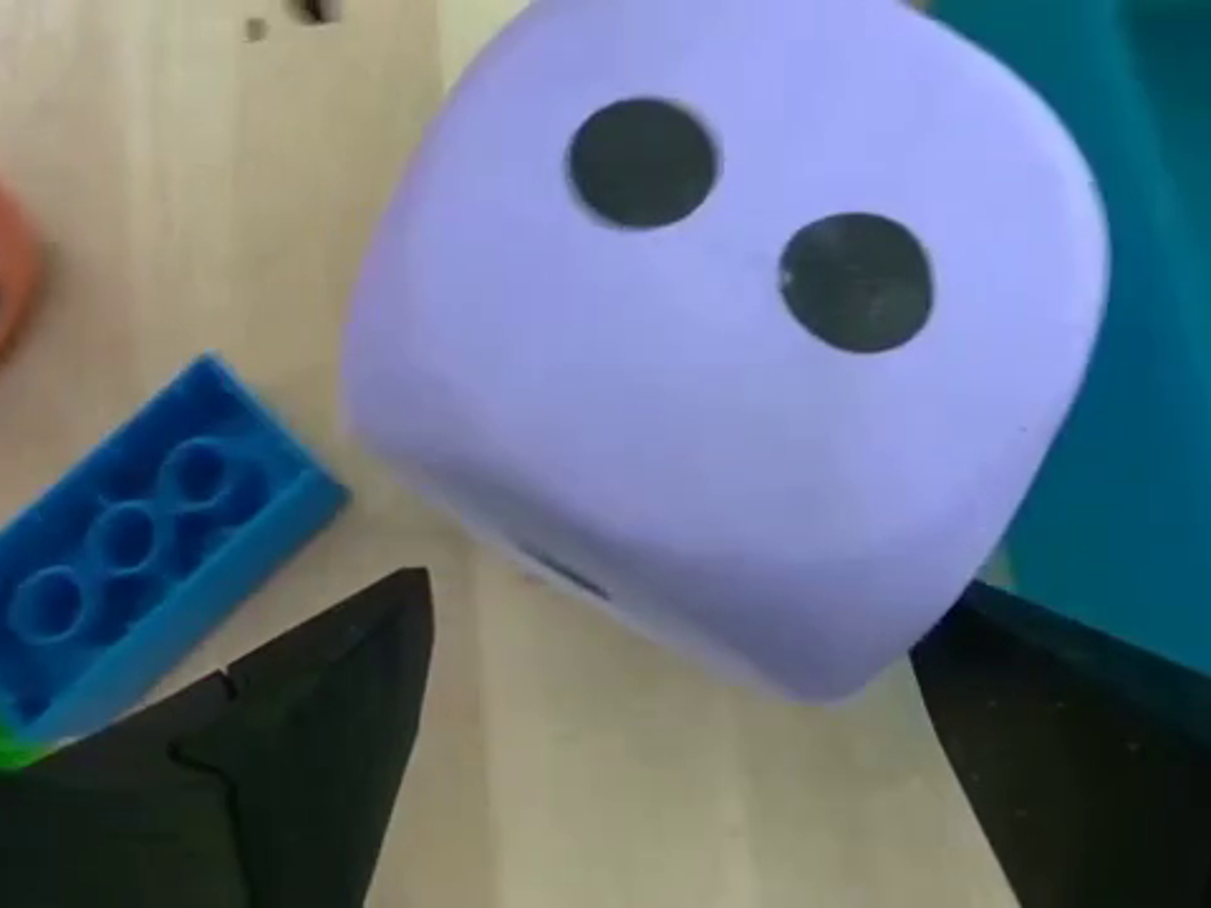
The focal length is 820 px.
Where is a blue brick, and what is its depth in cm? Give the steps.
Location: (81, 604)
Endpoints: (64, 477), (201, 636)
Apparent span = sqrt((201 - 64)**2 + (636 - 477)**2) = 210 px
True span ~ 3.5 cm
Distance from the camera = focal length * true span / apparent span = 820 * 3.5 / 210 = 13.7 cm
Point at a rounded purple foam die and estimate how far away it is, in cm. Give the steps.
Location: (730, 301)
Endpoints: (433, 129), (1035, 463)
Apparent span = sqrt((1035 - 433)**2 + (463 - 129)**2) = 688 px
True span ~ 6.9 cm
Distance from the camera = focal length * true span / apparent span = 820 * 6.9 / 688 = 8.2 cm
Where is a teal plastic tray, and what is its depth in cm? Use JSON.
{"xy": [1197, 541], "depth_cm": 10.7}
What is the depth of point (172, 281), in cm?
17.3
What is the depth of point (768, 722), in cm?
14.8
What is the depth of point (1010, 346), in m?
0.08
